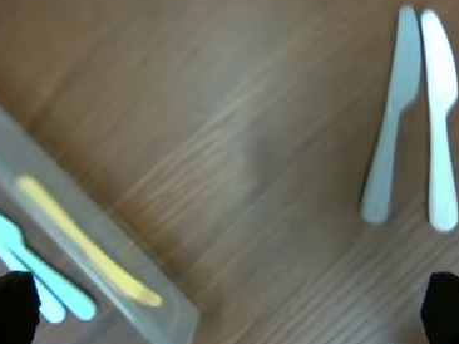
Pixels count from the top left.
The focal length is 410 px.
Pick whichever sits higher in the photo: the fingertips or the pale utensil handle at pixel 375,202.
the pale utensil handle at pixel 375,202
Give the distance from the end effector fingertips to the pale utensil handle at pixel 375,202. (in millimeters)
279
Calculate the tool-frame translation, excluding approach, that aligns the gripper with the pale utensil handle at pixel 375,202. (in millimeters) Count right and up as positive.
127, -115
